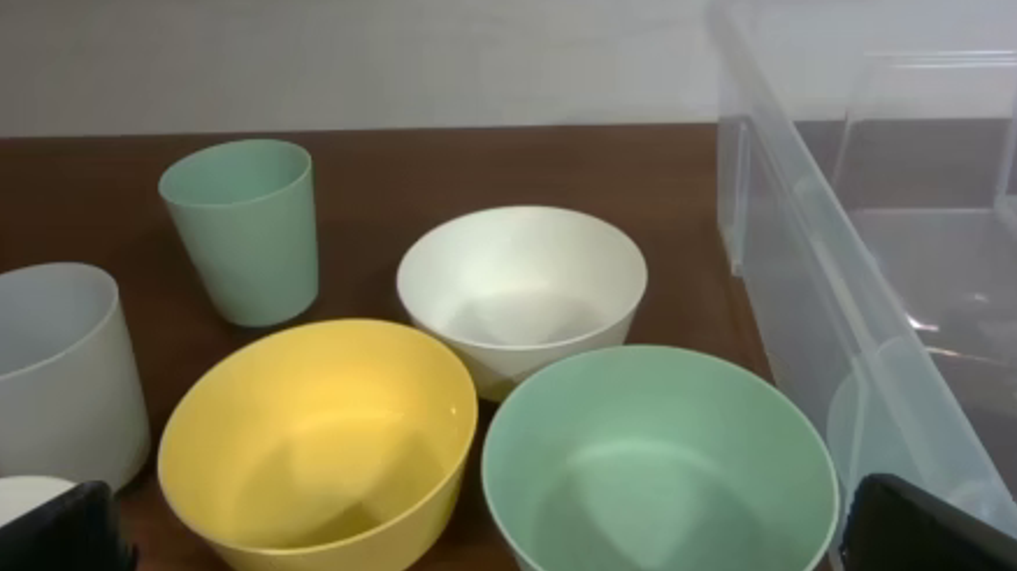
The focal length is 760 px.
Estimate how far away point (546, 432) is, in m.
0.302
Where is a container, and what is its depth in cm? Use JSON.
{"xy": [660, 483], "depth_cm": 30.6}
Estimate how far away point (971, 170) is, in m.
0.462
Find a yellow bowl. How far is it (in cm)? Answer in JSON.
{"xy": [319, 428], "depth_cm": 31.4}
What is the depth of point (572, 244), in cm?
40.7
